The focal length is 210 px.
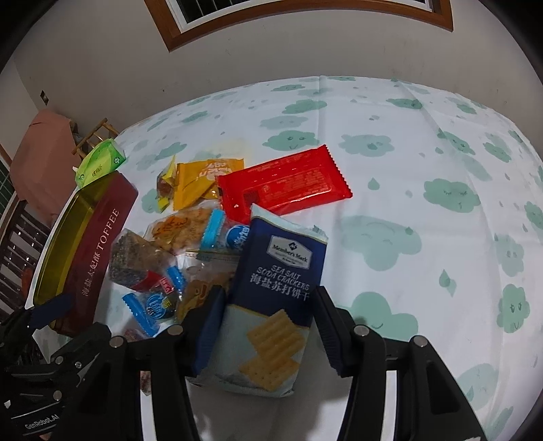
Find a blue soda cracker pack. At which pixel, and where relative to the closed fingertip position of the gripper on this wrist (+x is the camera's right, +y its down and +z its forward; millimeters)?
(281, 271), offset (7, -15, -8)

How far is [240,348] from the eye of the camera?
0.097 meters

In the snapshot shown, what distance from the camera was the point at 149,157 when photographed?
328 millimetres

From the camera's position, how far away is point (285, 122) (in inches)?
10.36

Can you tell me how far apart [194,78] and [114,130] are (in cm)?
86.0

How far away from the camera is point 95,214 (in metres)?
0.192

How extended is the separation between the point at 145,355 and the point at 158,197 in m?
0.197

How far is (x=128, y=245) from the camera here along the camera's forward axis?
12.7cm

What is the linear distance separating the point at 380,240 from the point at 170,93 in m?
1.466

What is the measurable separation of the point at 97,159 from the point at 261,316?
0.486 m

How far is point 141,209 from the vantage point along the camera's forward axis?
0.245m

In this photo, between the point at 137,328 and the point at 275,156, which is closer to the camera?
the point at 137,328

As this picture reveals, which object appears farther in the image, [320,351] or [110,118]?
[110,118]

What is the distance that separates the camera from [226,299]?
0.114 m

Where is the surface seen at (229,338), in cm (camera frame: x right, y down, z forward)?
(-2.0, 5.4, 9.9)

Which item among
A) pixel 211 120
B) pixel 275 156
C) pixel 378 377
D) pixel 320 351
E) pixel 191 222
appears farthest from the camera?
pixel 211 120

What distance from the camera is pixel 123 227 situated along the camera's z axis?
0.237m

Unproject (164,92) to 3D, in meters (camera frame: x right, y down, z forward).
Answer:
(-0.683, -0.943, 1.016)
